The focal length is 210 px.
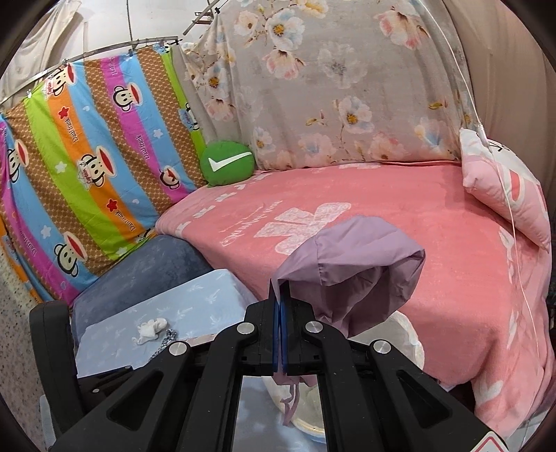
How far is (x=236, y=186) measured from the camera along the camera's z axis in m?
1.159

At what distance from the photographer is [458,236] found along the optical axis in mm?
361

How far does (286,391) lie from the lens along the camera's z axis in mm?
269

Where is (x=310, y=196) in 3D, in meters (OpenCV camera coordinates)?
(0.112, -0.137, 0.773)

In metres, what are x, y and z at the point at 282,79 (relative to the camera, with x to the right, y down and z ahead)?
(0.014, -0.731, 0.828)

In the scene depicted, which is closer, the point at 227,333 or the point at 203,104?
the point at 227,333

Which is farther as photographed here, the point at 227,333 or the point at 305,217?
the point at 305,217

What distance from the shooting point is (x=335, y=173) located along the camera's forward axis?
89.8 centimetres

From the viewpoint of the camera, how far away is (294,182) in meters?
0.951

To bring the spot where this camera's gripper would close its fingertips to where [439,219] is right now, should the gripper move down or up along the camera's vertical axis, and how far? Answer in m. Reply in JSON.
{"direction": "up", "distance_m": 0.071}

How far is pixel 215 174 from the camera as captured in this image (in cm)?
127.7

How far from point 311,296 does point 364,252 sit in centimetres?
3.8

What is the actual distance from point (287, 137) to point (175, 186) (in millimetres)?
705

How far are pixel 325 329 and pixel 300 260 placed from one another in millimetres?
36

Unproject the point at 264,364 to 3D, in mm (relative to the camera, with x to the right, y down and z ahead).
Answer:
(-5, 46, 66)

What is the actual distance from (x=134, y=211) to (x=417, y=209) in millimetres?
1253

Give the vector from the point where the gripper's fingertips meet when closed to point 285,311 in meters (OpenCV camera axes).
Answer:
(0.002, -0.002, -0.037)

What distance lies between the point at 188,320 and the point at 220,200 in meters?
0.697

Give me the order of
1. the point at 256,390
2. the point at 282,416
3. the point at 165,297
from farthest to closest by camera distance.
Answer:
1. the point at 165,297
2. the point at 256,390
3. the point at 282,416

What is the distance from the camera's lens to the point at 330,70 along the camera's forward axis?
684mm

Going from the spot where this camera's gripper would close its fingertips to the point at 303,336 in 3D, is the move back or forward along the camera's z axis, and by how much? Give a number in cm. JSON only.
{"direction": "back", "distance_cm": 5.1}

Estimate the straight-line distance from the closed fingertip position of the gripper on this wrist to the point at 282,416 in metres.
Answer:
0.254

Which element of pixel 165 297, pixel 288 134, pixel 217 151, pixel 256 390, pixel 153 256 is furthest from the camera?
pixel 217 151

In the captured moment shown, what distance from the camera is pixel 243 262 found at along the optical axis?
58.9 cm

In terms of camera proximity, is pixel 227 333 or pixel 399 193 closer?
pixel 227 333

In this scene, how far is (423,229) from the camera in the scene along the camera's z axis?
42.9 cm

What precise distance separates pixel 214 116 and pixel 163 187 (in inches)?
21.42
